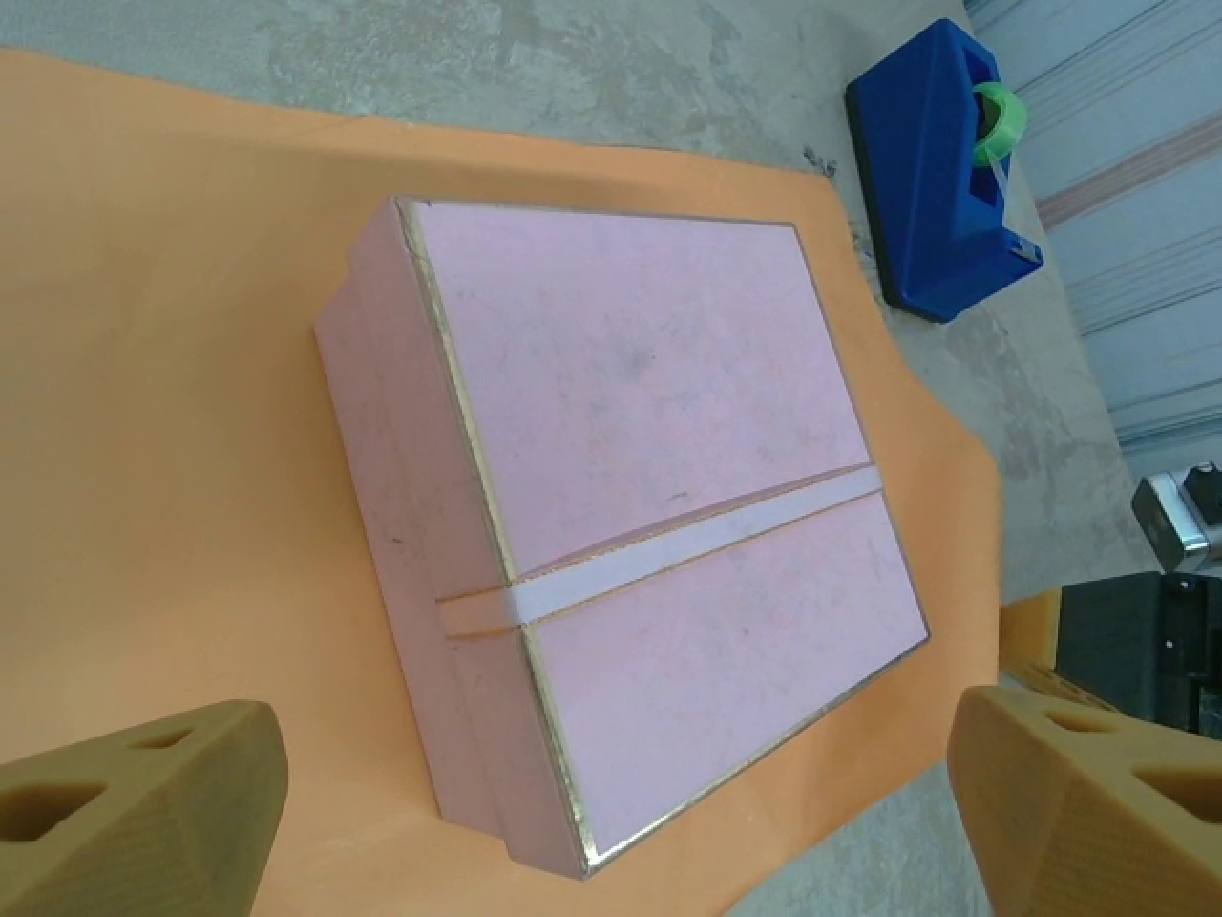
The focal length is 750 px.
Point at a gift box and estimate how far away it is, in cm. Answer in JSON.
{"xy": [596, 411], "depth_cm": 18.0}
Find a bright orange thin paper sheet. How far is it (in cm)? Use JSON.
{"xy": [184, 568], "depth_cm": 17.9}
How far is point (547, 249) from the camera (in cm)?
18.2
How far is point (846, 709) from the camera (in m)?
0.312
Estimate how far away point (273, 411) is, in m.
0.202
